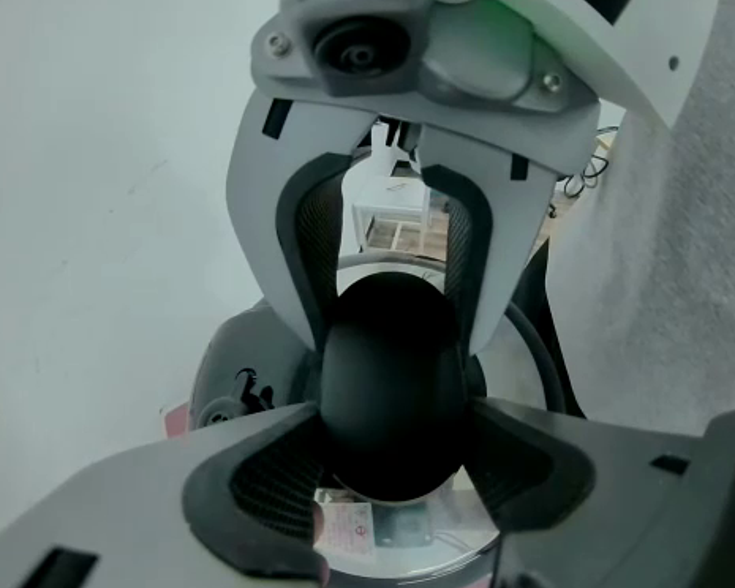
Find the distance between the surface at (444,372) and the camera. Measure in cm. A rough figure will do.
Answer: 9
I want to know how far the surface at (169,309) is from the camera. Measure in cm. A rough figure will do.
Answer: 37
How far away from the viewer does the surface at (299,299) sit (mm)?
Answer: 110
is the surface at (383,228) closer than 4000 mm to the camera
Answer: yes
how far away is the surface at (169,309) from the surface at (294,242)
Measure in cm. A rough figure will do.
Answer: 43
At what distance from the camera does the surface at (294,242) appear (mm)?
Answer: 99
